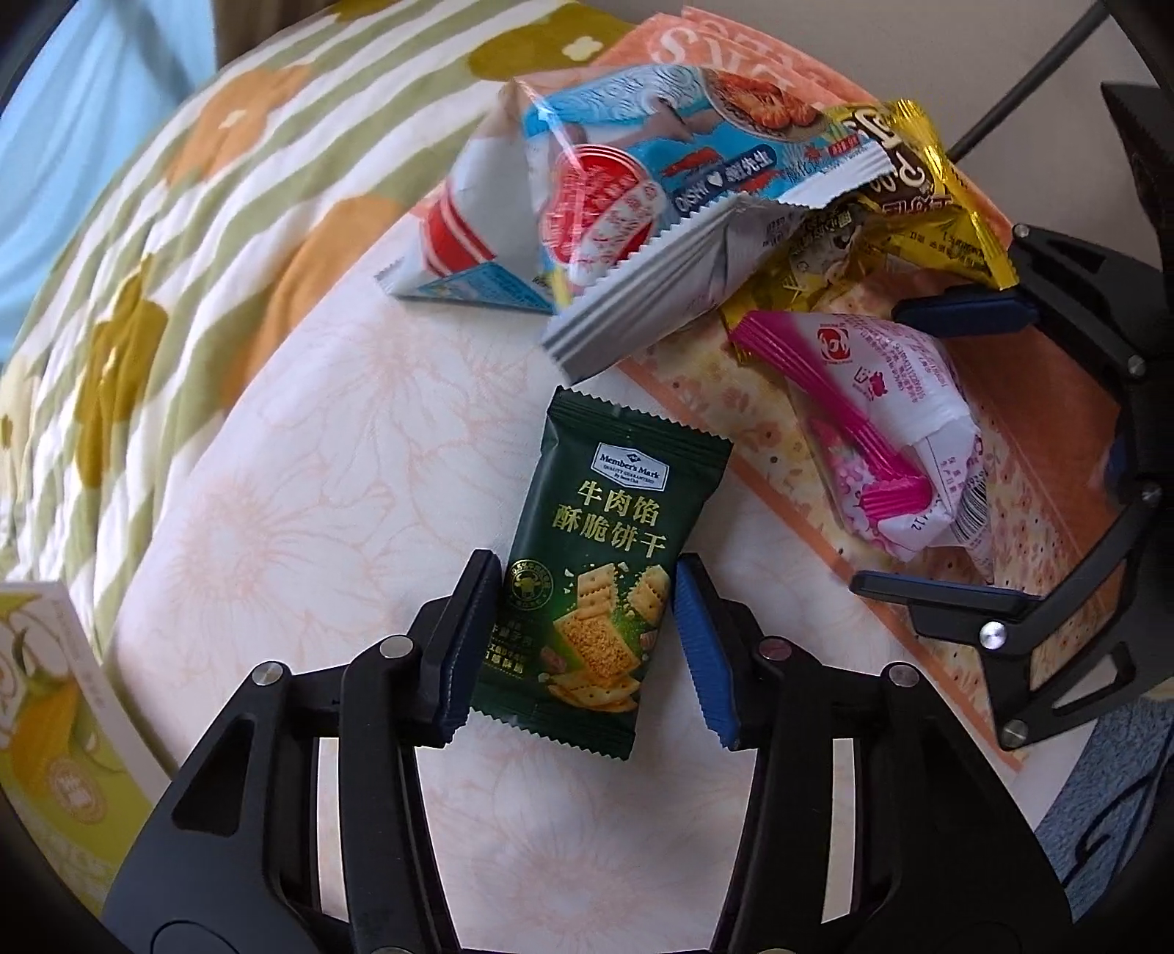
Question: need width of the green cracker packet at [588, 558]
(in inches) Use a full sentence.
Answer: To grasp the green cracker packet at [588, 558], the gripper must open about 1.6 in.

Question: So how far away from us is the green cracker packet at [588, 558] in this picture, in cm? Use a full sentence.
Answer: Seen from the camera, the green cracker packet at [588, 558] lies at a depth of 10.6 cm.

